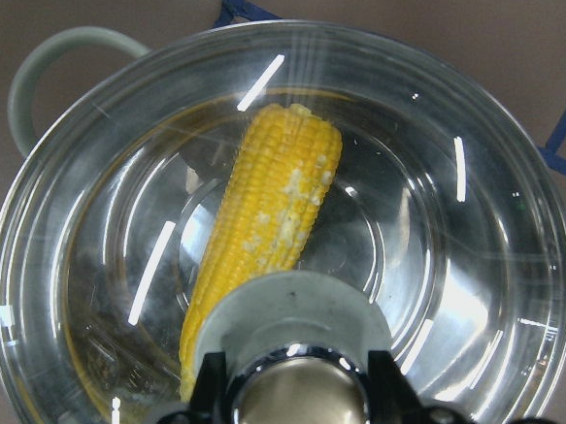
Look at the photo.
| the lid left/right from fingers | 8.1 cm right. |
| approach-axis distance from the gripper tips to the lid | 8.0 cm. |
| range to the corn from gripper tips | 10.7 cm. |
